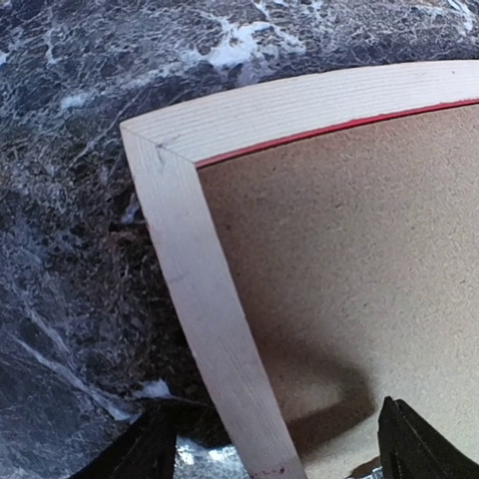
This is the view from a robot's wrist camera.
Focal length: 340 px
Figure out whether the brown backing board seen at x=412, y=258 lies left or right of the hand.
right

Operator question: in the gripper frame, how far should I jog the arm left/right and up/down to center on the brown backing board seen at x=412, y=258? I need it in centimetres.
4.3cm right, 3.9cm up

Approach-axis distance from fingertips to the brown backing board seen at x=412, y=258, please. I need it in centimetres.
3.0cm

